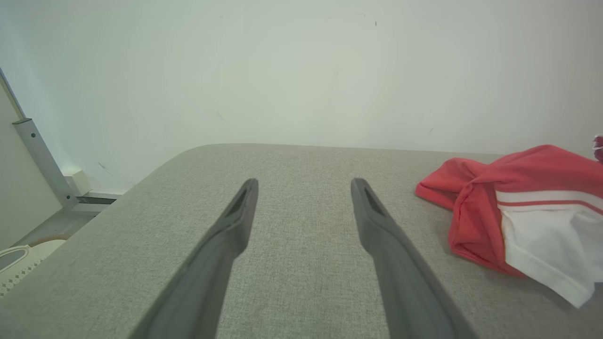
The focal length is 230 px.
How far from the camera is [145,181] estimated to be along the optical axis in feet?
1.276

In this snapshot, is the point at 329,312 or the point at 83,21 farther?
the point at 83,21

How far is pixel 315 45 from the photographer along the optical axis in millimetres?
535

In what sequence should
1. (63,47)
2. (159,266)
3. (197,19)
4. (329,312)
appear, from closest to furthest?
1. (329,312)
2. (159,266)
3. (197,19)
4. (63,47)

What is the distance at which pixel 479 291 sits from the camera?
19.8 centimetres

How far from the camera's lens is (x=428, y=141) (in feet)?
2.023

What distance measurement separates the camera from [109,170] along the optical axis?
73.7cm

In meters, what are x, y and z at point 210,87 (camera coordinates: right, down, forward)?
(-0.239, -0.241, 0.596)

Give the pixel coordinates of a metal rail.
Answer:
(42, 159)

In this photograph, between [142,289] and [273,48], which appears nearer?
[142,289]

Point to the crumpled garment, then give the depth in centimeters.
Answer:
(518, 188), 19.7 centimeters

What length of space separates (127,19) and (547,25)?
38.85 inches

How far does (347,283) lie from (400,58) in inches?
21.15

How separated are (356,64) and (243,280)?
1.752 feet

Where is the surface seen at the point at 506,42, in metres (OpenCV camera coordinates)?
(0.471, -0.314, 0.496)

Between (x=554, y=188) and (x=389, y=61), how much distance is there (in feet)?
1.482

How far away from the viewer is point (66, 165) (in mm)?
742

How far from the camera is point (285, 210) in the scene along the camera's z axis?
28.7 centimetres

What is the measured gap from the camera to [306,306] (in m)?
0.193
